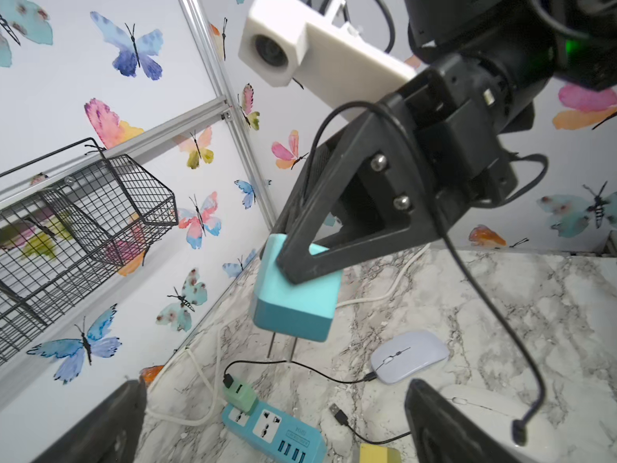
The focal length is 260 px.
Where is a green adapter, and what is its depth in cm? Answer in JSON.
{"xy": [240, 393], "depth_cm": 38.3}
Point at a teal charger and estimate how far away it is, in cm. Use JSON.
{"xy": [290, 314], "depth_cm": 11.1}
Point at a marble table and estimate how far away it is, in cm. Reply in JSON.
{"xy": [541, 326], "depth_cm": 38.5}
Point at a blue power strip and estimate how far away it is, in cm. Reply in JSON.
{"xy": [276, 436], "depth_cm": 36.1}
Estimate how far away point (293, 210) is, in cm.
13.3
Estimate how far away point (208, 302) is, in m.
0.701
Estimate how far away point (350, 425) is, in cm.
36.6
